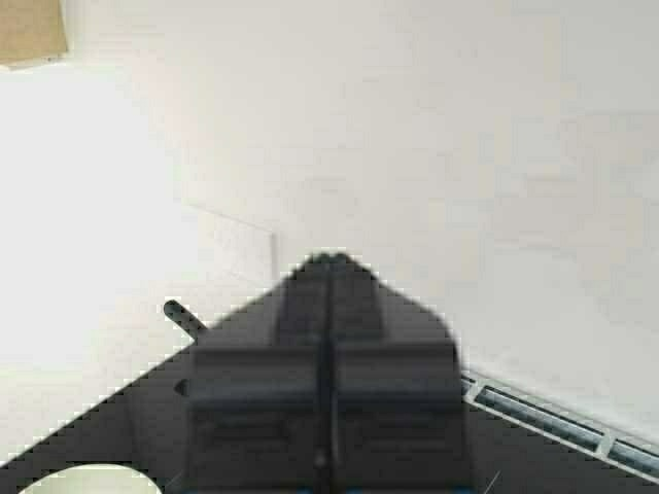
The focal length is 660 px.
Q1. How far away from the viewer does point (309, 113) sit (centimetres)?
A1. 89.3

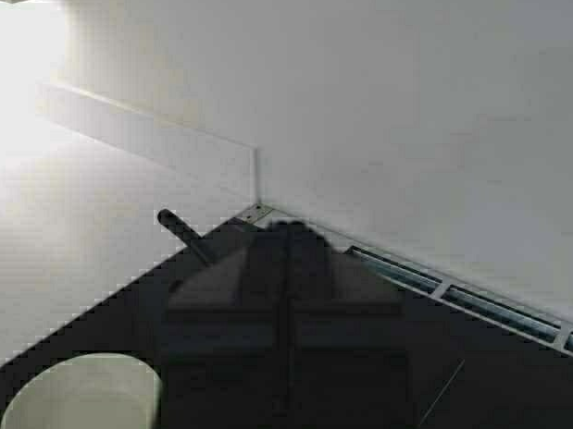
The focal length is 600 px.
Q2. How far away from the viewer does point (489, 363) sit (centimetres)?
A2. 71.8

